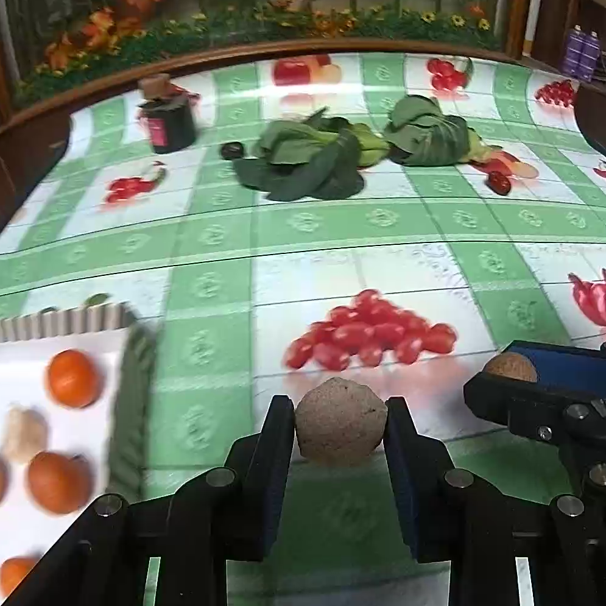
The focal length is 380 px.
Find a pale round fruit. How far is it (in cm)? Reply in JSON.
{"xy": [341, 430], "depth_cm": 11.0}
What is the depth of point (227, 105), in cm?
42.3
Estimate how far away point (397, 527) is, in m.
0.14
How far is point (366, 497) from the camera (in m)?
0.15
